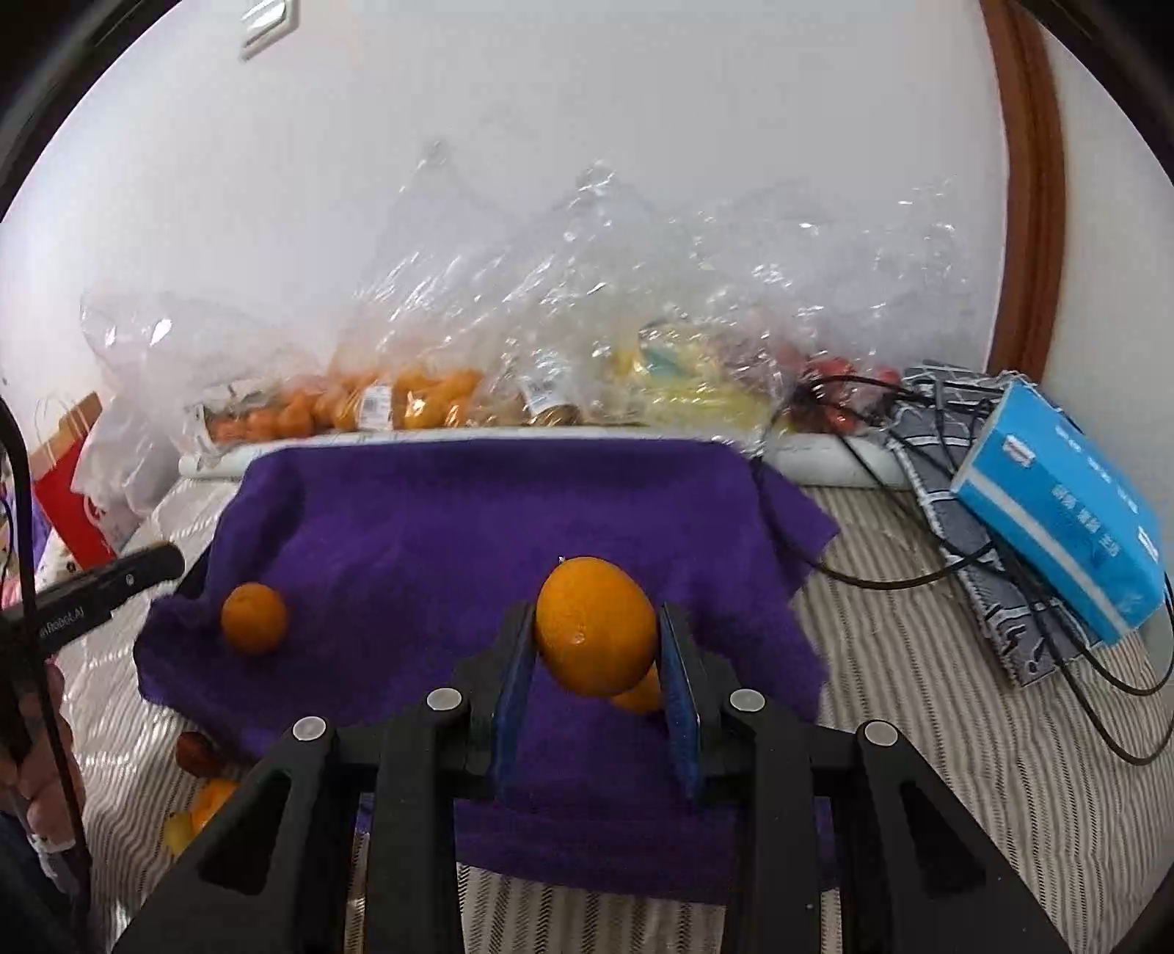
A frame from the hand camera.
estimated width of the large orange at (596, 621) - 29 millimeters.
the purple towel at (397, 555) vs the large orange at (596, 621) nearer - The large orange.
